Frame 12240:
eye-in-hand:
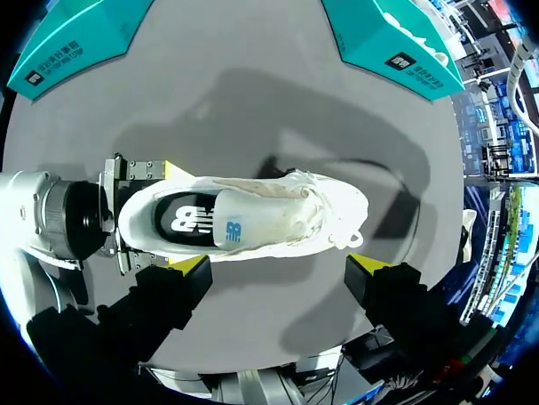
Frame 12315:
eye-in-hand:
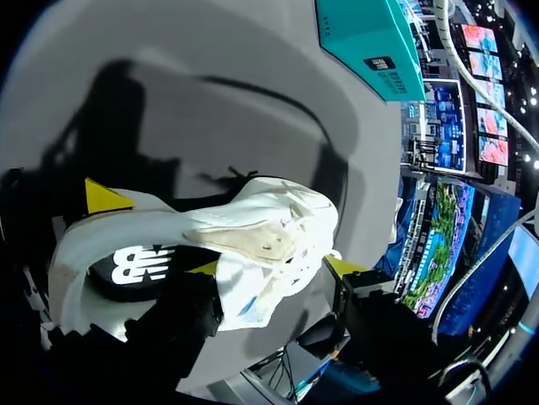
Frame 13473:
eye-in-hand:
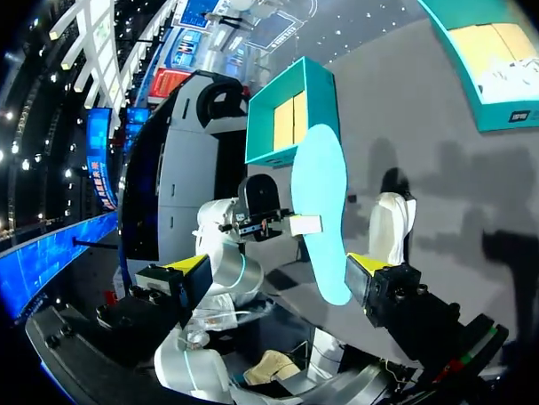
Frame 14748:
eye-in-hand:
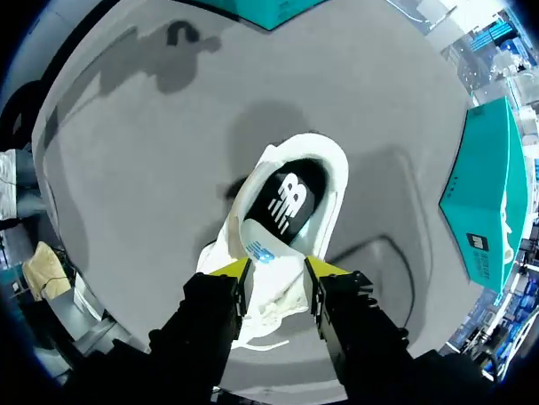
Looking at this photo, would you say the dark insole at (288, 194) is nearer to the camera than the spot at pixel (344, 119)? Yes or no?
Yes.

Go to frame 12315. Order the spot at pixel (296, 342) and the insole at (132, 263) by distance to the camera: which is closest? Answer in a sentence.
Measured from the camera, the closer of the spot at pixel (296, 342) and the insole at (132, 263) is the insole at (132, 263).

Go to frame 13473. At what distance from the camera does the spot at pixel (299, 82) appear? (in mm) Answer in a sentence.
The z-distance from the camera to the spot at pixel (299, 82) is 585 millimetres.

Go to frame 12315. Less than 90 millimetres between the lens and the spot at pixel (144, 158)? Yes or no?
No.

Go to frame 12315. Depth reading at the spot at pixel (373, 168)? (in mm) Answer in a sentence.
Relative to the camera, the spot at pixel (373, 168) sits at a depth of 431 millimetres.

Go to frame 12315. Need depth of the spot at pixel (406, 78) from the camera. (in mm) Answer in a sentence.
The estimated depth of the spot at pixel (406, 78) from the camera is 256 millimetres.

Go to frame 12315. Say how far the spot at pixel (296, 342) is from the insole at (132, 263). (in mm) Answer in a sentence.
distance from the spot at pixel (296, 342) to the insole at (132, 263) is roughly 1328 millimetres

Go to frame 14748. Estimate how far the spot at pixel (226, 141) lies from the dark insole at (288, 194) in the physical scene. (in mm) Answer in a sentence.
From the dark insole at (288, 194) to the spot at pixel (226, 141) it is 104 millimetres.

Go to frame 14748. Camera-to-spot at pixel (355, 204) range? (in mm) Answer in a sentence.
The depth at the spot at pixel (355, 204) is 234 millimetres.

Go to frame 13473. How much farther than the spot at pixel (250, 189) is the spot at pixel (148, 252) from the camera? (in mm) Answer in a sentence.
The additional distance from the camera to the spot at pixel (148, 252), beyond the spot at pixel (250, 189), is 1856 millimetres.

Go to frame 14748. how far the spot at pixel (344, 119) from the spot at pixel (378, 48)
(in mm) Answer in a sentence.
The direct distance between the spot at pixel (344, 119) and the spot at pixel (378, 48) works out to 185 millimetres.

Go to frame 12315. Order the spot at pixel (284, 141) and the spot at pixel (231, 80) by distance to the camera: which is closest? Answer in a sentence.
In the comparison between the spot at pixel (284, 141) and the spot at pixel (231, 80), the closer to the camera is the spot at pixel (231, 80).

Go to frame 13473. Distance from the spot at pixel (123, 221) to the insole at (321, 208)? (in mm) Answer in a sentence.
From the insole at (321, 208) to the spot at pixel (123, 221) it is 2687 millimetres.

